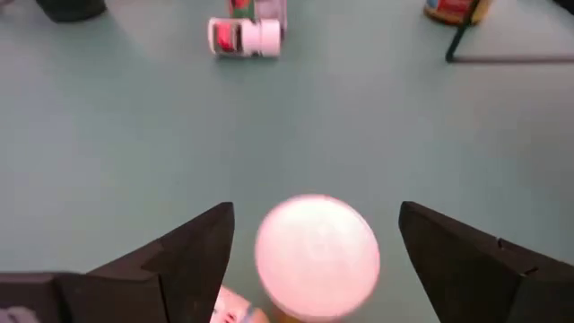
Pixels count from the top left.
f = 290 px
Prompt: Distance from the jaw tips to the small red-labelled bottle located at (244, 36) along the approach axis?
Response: Around 0.199 m.

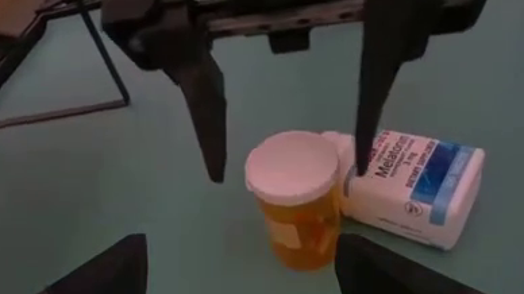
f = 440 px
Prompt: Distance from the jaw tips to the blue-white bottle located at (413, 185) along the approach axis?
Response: Around 0.104 m.

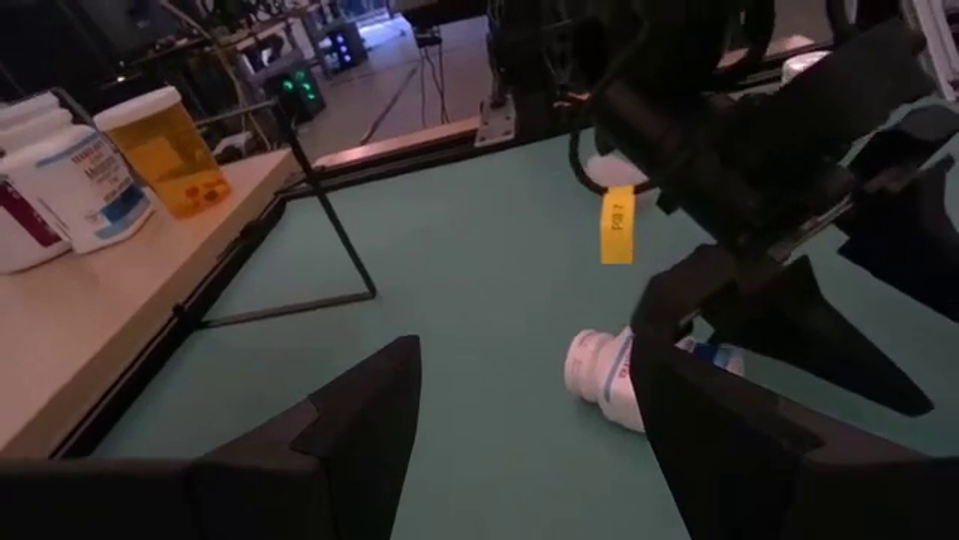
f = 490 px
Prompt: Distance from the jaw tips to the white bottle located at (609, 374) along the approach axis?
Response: Around 0.117 m.

